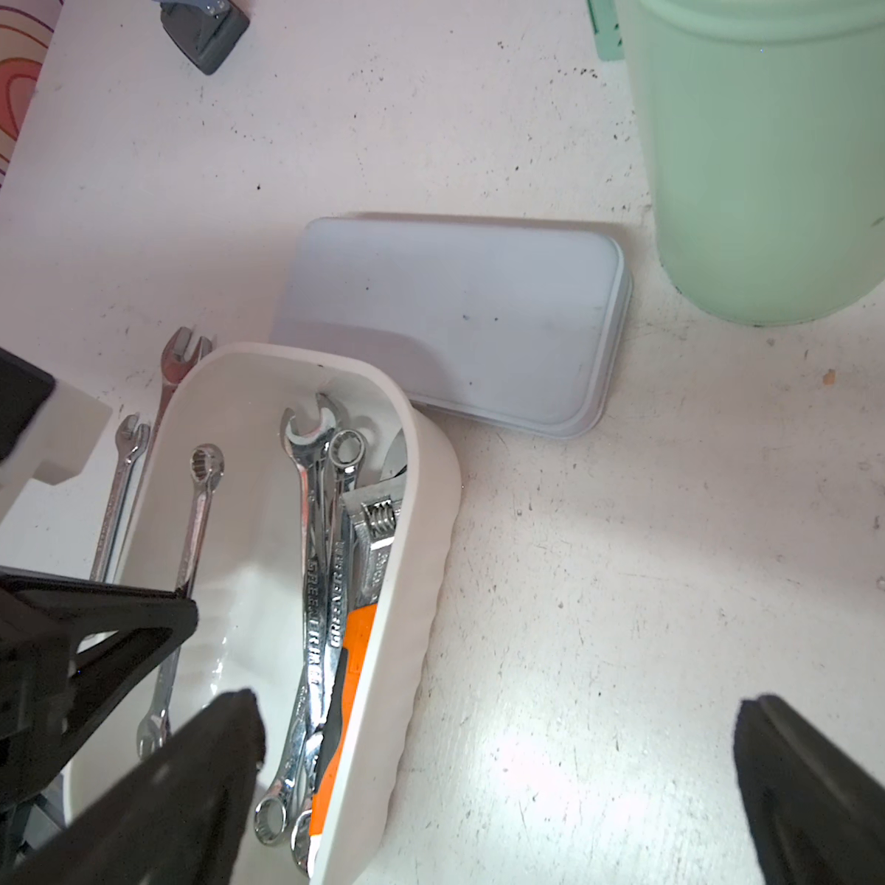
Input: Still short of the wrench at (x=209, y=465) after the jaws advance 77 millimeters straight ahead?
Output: Yes.
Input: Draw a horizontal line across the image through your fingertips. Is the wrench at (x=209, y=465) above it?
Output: Yes.
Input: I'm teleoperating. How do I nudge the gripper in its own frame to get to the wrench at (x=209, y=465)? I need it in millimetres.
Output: 179 millimeters to the left, 53 millimeters down, 189 millimeters forward.
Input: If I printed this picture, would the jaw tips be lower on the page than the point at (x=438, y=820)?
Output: No.
